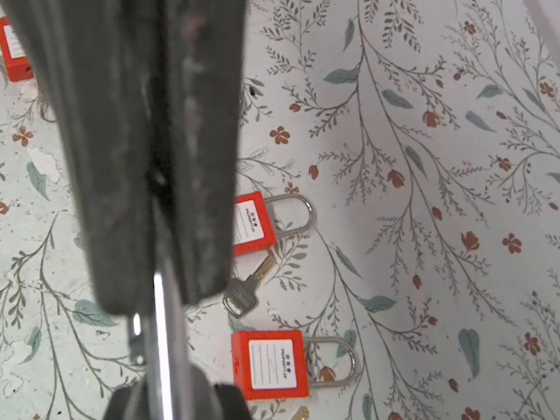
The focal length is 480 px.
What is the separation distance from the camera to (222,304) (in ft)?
1.157

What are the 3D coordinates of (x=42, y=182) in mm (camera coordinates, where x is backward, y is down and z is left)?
(-325, -18, 175)

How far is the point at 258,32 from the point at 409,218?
0.655 feet

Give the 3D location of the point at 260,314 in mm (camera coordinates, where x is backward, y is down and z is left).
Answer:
(-361, 68, 18)

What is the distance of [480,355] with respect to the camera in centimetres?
41.7

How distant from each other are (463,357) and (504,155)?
0.597ft

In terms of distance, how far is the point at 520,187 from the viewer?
1.590 feet

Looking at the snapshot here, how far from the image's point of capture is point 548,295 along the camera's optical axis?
458 mm

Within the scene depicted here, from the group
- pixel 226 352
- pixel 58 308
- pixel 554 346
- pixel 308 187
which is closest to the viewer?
pixel 58 308

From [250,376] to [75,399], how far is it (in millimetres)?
112

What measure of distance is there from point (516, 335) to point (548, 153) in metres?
0.174

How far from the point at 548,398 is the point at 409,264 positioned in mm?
129

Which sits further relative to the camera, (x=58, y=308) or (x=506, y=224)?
(x=506, y=224)

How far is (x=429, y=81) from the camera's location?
48.7cm

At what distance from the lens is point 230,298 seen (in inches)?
13.97

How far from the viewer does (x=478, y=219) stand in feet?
1.497

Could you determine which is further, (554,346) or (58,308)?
(554,346)

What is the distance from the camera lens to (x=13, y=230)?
1.014 feet

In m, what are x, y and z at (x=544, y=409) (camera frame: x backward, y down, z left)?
(-0.423, 0.132, -0.186)

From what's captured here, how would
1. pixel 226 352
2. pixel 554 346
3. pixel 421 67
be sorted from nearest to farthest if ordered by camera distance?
1. pixel 226 352
2. pixel 554 346
3. pixel 421 67

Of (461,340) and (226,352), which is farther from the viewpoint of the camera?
(461,340)

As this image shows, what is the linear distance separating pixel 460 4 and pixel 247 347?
16.27 inches

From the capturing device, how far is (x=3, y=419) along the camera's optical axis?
28.1 cm
